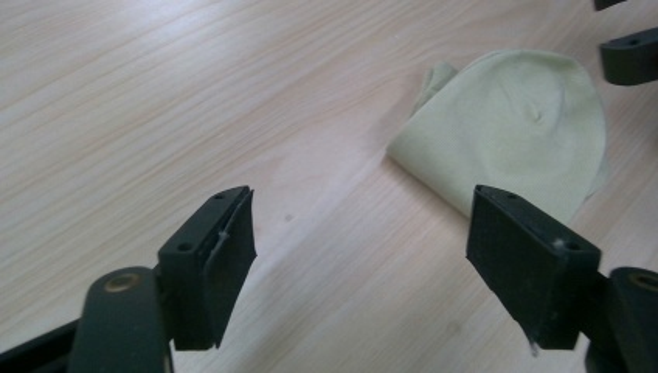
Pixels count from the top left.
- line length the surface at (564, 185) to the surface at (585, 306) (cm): 11
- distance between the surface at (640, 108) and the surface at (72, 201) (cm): 31
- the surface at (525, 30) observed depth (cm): 21
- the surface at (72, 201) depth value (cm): 15
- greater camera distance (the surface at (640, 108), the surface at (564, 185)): surface at (640, 108)
